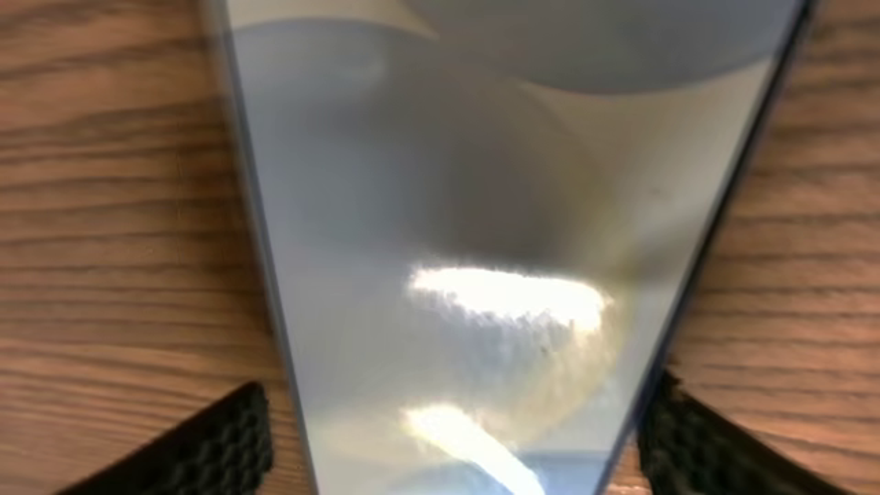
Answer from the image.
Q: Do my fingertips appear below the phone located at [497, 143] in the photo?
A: Yes.
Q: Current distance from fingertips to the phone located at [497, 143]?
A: 5.9 centimetres.
